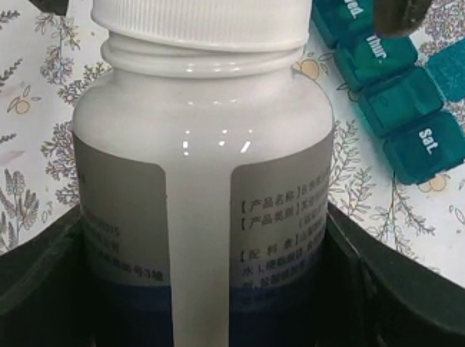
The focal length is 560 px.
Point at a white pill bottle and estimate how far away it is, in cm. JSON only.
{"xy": [202, 259], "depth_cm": 9.5}
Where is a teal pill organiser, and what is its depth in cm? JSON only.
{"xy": [345, 9], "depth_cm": 30.7}
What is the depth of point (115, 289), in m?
0.103
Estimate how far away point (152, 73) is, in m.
0.090
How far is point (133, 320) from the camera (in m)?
0.103
